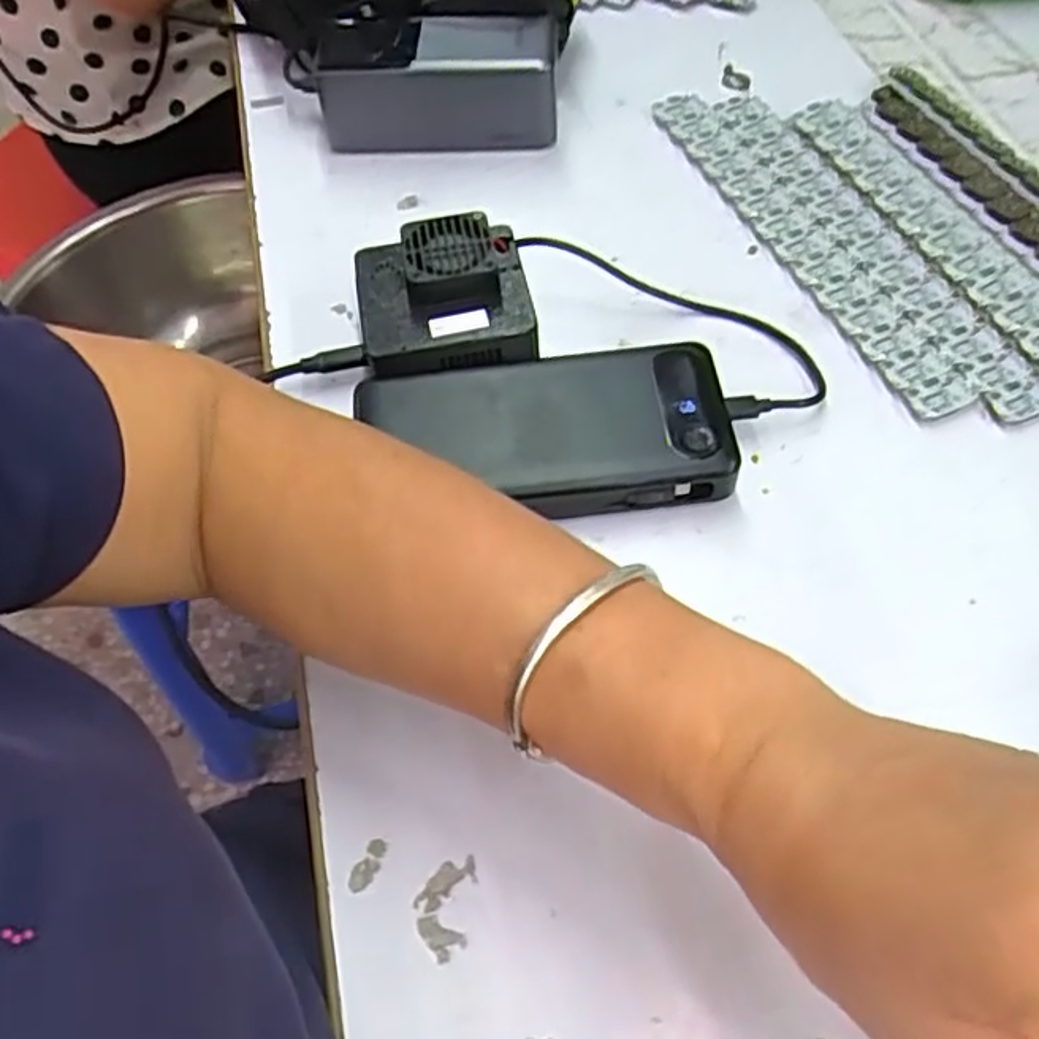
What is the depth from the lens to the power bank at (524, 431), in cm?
38.1
